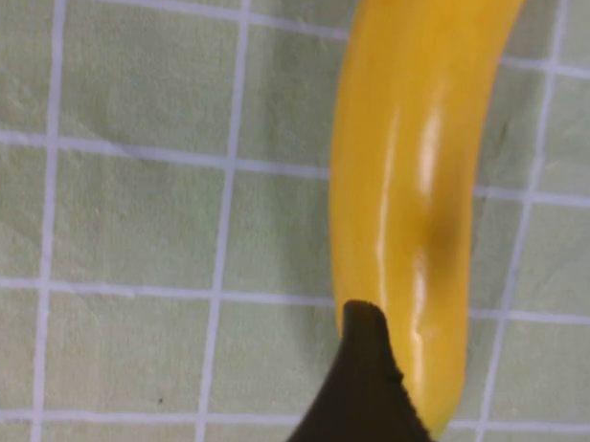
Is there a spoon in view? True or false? false
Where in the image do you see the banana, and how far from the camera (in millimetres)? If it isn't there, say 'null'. column 415, row 183, 144 millimeters
